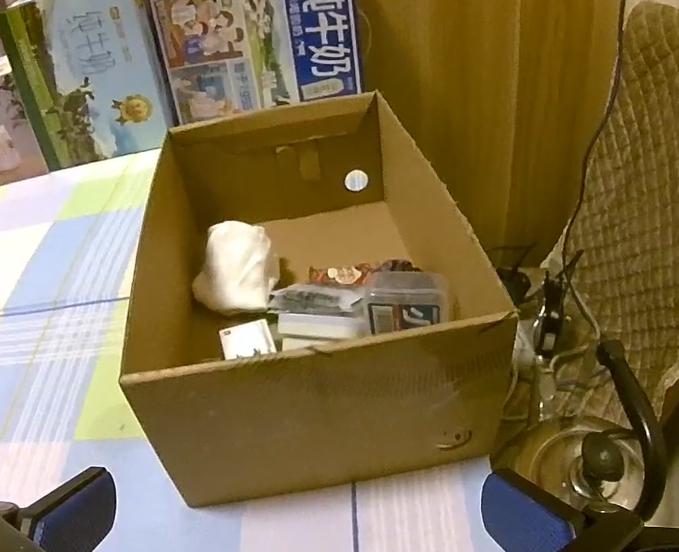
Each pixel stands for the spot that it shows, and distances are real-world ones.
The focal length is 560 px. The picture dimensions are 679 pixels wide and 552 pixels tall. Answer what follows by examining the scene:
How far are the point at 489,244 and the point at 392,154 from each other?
2.079 feet

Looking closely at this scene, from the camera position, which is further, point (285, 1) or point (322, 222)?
point (285, 1)

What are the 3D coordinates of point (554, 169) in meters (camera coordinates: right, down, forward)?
(0.408, -0.207, 1.019)

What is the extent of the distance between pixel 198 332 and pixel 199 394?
7.64 inches

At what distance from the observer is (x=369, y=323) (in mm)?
387

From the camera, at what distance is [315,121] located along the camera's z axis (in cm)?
54.5

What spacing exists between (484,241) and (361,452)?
32.80 inches

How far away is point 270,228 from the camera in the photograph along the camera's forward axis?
1.966ft

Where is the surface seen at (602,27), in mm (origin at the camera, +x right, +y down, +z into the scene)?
(458, -437, 846)

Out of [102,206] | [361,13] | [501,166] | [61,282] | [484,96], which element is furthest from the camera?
[501,166]

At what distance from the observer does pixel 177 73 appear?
29.87 inches

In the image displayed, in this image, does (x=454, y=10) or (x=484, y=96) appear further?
(x=484, y=96)

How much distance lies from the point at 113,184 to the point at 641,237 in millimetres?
763

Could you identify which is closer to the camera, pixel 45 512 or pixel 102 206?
pixel 45 512

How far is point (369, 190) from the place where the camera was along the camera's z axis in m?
0.61

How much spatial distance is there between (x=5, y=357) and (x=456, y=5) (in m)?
0.79

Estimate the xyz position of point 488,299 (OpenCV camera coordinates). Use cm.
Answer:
(8.8, 1.3, 32.8)

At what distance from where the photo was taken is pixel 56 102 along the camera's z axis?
2.357 feet

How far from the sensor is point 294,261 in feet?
1.81

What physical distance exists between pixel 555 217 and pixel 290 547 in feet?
3.08

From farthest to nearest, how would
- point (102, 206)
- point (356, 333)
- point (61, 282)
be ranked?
point (102, 206)
point (61, 282)
point (356, 333)

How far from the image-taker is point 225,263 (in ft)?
1.59

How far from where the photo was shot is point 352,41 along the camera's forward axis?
2.416 ft
